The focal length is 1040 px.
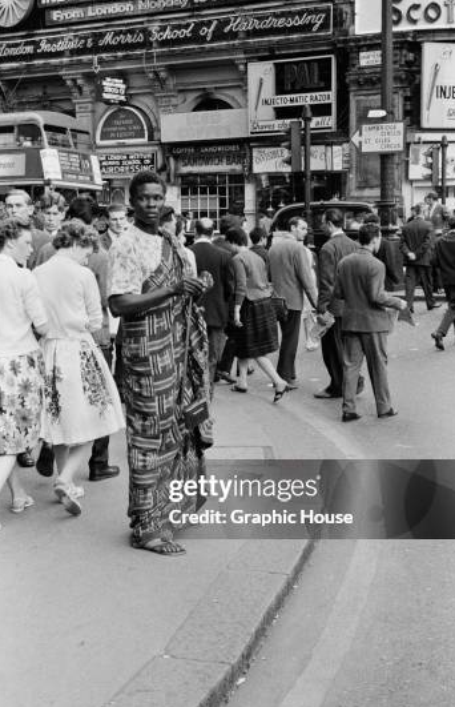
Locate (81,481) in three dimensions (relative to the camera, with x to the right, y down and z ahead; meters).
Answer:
(-0.98, 0.86, 6.98)

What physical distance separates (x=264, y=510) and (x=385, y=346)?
138 inches

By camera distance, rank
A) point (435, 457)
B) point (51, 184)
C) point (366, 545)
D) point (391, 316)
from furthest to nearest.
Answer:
point (51, 184), point (391, 316), point (435, 457), point (366, 545)

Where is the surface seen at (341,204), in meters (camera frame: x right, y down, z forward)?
(2.21, -2.89, 20.25)

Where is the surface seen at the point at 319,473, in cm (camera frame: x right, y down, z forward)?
(64, 82, 716)

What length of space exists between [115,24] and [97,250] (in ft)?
87.5

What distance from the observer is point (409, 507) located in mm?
6381

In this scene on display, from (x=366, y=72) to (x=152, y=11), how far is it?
739cm

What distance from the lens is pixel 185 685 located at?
3.78 m

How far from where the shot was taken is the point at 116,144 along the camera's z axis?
110 ft

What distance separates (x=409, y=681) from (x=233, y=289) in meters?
6.69

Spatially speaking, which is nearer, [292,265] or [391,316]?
[391,316]

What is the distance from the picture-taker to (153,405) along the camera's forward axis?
5313mm

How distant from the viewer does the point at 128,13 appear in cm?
3250

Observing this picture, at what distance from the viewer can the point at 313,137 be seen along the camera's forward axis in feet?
100

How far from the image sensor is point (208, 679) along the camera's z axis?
384 cm

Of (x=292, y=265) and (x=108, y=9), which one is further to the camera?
(x=108, y=9)

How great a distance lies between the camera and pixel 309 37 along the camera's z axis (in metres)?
29.8

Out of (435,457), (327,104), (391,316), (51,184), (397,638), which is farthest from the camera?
(327,104)

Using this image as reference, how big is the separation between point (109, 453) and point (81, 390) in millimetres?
1861

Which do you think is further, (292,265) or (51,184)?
(51,184)

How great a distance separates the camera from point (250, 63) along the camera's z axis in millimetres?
30710

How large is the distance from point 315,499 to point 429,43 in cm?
2489
